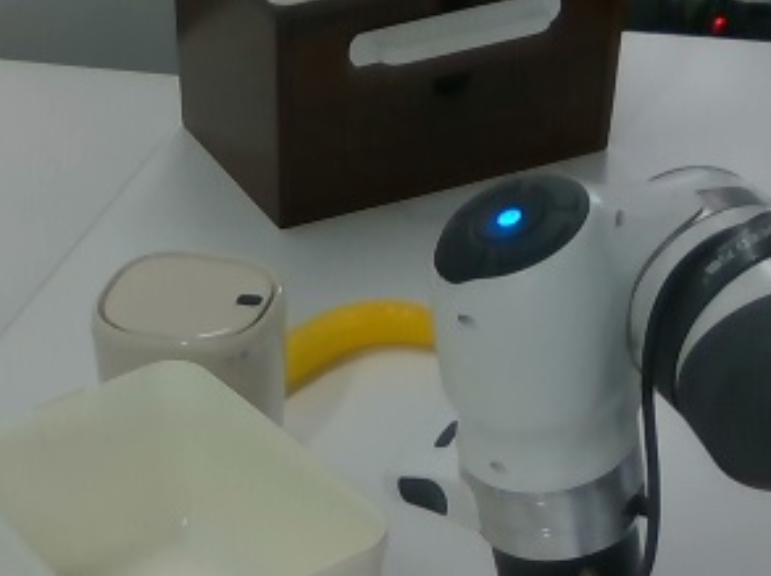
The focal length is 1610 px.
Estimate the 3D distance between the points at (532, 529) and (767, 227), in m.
0.177
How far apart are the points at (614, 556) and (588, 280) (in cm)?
17.0
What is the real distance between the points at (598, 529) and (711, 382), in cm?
12.2
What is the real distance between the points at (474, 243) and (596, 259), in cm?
5.2
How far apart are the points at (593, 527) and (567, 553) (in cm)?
1.9
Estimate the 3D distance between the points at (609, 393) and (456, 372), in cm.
6.9
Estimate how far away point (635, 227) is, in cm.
71.2
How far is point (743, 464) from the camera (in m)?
0.679
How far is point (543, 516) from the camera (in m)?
0.767
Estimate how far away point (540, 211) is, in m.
0.701
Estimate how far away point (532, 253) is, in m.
0.687
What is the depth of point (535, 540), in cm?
78.0
